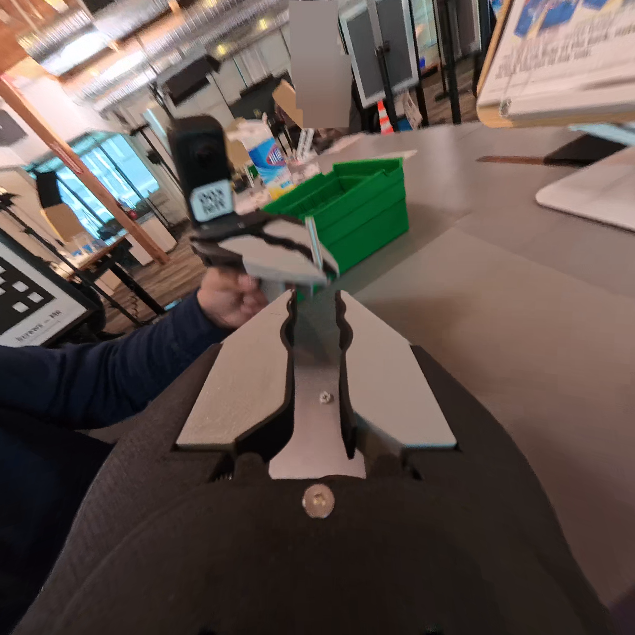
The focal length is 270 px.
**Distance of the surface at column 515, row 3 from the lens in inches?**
10.0

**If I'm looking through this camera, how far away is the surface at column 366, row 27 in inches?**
39.4

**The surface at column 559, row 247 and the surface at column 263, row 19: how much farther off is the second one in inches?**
186.6

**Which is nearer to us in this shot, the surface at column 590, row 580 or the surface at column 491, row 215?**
surface at column 590, row 580

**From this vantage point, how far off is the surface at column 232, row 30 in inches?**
189.9

